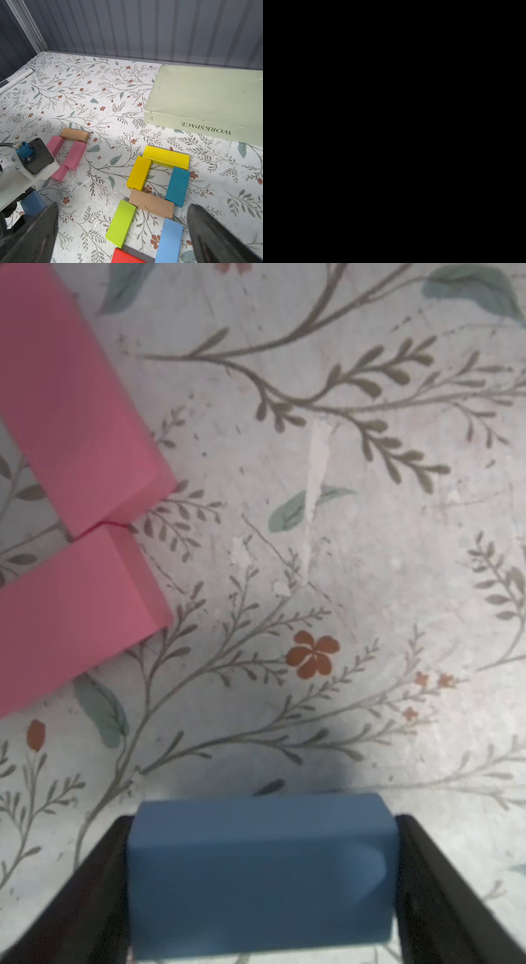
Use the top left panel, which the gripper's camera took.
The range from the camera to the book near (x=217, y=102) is 33.0 centimetres.
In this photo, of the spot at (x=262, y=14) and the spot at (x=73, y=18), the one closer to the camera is the spot at (x=262, y=14).
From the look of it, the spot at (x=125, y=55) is 60.8 centimetres from the camera.
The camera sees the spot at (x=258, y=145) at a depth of 30.3 centimetres.
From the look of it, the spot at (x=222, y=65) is 49.6 centimetres from the camera.
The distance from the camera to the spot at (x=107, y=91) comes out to 46.6 centimetres.
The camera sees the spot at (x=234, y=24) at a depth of 40.4 centimetres.
